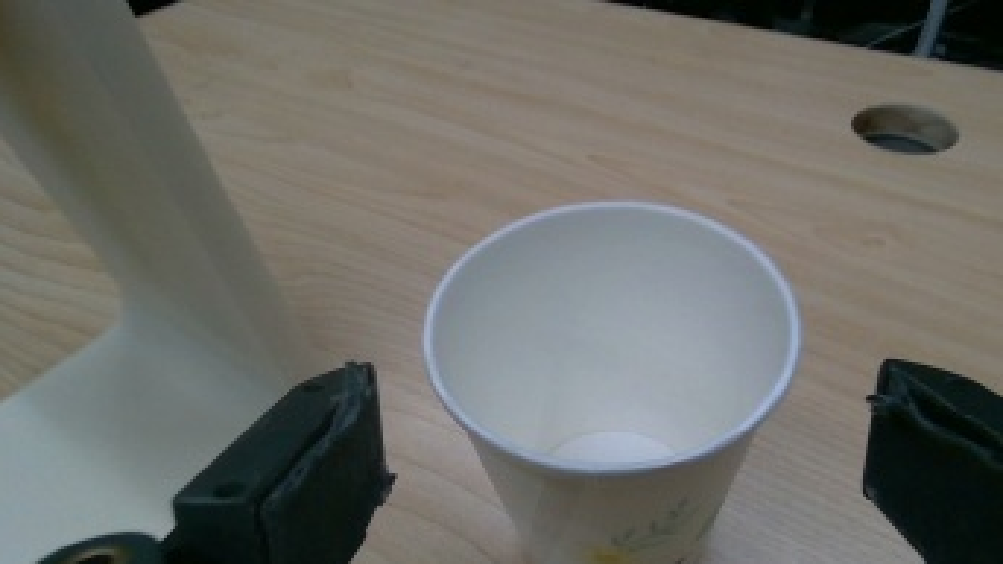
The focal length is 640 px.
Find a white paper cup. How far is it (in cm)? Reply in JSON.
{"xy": [615, 390], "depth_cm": 17.7}
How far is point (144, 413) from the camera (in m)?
0.203
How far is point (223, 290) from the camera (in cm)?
15.8
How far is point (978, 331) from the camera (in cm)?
22.1
